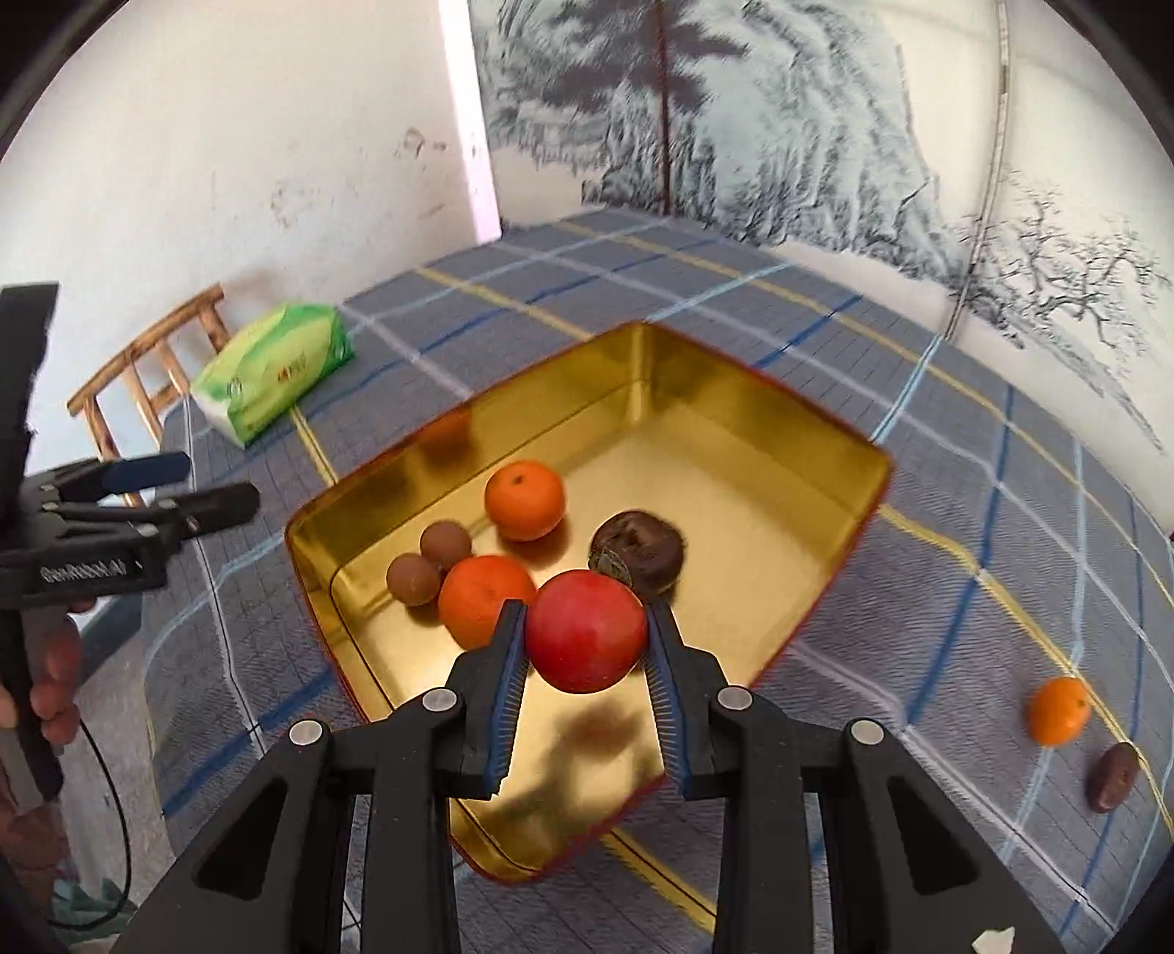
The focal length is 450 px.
the depth move for the dark fruit at (446, 541) to reach the red tomato at (585, 621), relative to the camera, is closer
the red tomato at (585, 621) is the destination; in depth from the camera, the brown fruit at (413, 577) goes closer
